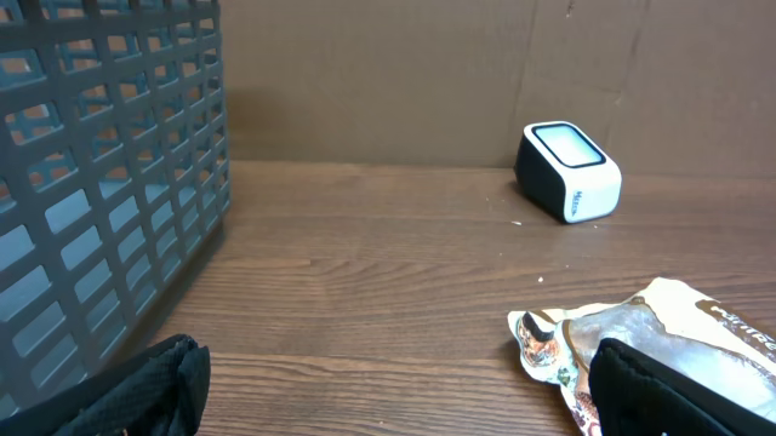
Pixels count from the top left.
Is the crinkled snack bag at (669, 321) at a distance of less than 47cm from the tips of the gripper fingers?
yes
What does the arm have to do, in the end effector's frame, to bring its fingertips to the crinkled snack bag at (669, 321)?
21.3cm right, 12.8cm down, 16.2cm forward
